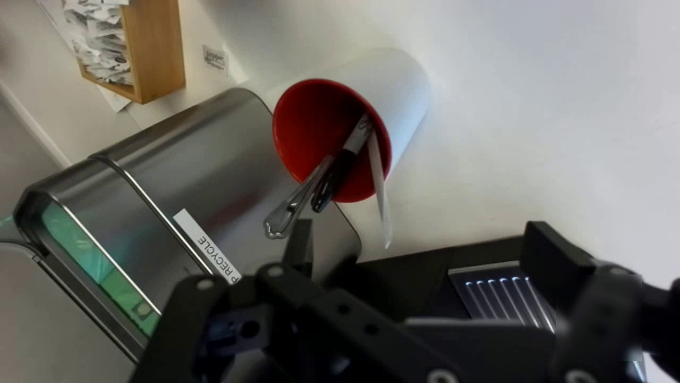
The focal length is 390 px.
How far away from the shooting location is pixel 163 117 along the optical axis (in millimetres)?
501

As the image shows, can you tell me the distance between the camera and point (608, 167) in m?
0.289

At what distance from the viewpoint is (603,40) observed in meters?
0.254

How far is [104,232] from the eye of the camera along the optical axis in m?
0.266

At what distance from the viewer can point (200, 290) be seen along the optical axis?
4.09 inches

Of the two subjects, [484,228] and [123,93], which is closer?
[484,228]

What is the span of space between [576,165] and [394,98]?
0.511ft

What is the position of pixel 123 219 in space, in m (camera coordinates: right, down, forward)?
(-0.155, 0.019, 0.277)

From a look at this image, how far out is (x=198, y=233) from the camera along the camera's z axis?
12.24 inches

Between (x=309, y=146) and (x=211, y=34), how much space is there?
7.58 inches

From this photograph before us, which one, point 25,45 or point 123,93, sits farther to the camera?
point 25,45

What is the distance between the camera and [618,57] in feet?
0.836

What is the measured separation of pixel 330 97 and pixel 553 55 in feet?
0.519

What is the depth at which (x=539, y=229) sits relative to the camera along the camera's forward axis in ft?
0.480

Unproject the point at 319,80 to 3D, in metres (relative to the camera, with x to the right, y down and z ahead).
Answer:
(-0.014, -0.068, 0.234)

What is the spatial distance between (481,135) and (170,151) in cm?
25.7

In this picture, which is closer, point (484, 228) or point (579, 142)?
point (579, 142)

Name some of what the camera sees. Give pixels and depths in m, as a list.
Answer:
- metal utensil (291,208): 0.272 m
